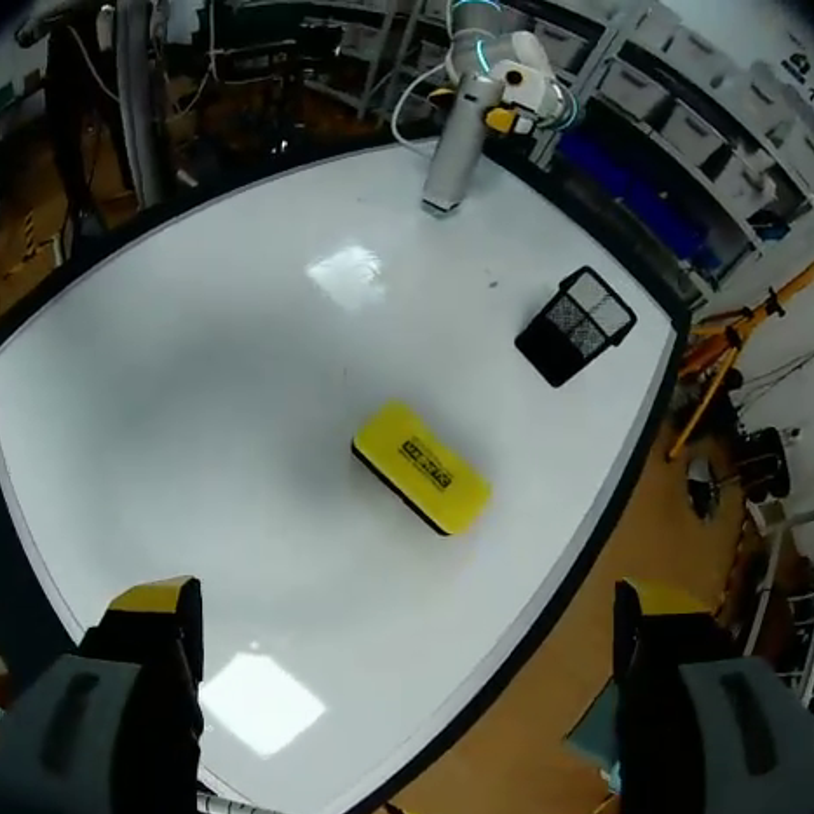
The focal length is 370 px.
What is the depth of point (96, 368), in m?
0.251
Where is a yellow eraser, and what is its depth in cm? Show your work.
Position in the image: (396, 445)
Edges: (369, 419), (475, 521)
Size in the image = sqrt((475 - 369)^2 + (521 - 419)^2) = 147 px
Real size: about 11.2 cm
Distance = focal length * real size / size in the image = 370 * 11.2 / 147 = 28.2 cm
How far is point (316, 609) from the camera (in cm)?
23.9
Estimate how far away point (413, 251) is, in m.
0.398
